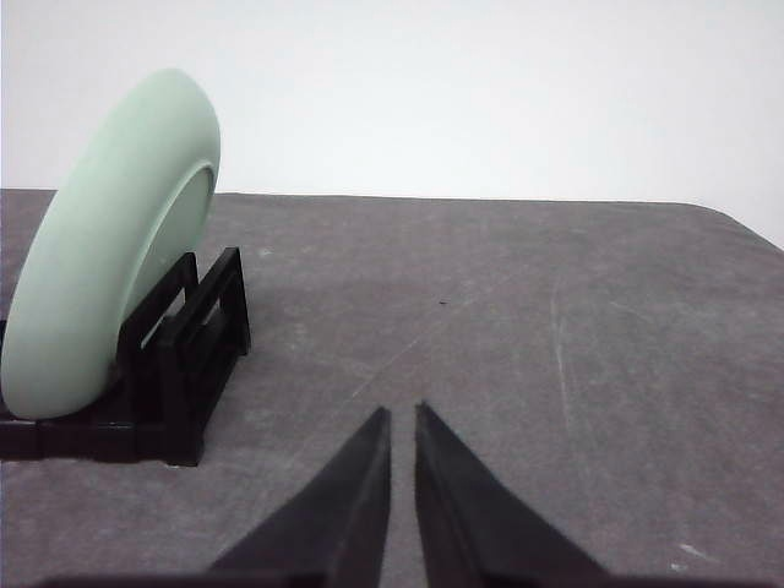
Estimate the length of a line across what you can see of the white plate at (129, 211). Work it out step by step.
Real size ≈ 17.1 cm
Opposite edges: (7, 405), (203, 96)
Size in the image = √((203 - 7)² + (405 - 96)²) = 366 px
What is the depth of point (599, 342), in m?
0.420
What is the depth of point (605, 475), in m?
0.299
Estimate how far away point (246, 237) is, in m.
0.578
